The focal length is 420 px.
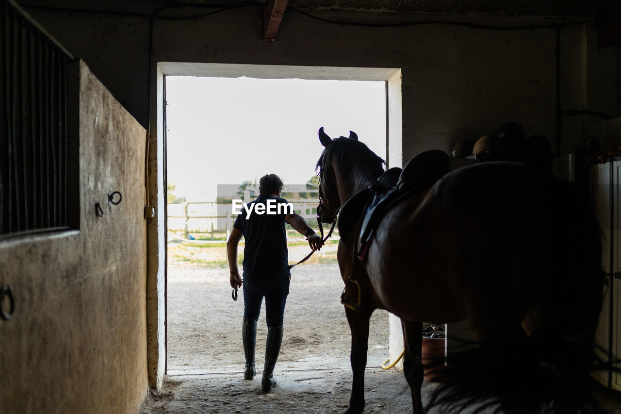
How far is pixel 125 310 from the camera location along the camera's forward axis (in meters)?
2.38

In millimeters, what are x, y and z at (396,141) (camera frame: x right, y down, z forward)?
(755, -574, 3646)

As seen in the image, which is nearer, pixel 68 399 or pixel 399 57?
pixel 68 399

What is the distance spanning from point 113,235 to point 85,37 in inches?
77.1

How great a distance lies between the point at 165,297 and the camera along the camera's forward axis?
11.7 feet

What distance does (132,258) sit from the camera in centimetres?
264

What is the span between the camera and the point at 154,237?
324 cm

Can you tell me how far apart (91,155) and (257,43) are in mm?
2057

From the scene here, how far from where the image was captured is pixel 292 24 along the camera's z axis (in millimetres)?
3428

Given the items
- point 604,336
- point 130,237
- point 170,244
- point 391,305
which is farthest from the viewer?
point 170,244

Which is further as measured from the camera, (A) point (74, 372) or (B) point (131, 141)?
(B) point (131, 141)

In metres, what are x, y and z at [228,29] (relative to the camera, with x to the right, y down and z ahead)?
(-0.66, -1.43, 3.37)

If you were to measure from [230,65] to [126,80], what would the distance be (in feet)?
2.67

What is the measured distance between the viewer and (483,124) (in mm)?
3600

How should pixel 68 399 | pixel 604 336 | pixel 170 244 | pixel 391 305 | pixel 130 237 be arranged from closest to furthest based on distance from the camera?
pixel 68 399 < pixel 391 305 < pixel 130 237 < pixel 604 336 < pixel 170 244

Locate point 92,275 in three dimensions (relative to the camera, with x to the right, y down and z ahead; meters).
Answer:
(-0.92, 0.29, 1.75)

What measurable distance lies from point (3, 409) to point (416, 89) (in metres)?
3.36

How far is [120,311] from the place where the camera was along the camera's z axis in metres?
2.24

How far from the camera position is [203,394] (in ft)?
10.2

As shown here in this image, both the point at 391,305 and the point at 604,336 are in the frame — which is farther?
the point at 604,336

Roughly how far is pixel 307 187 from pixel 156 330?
13.2 m

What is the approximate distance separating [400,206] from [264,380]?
2.06 meters

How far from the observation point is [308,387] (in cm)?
327
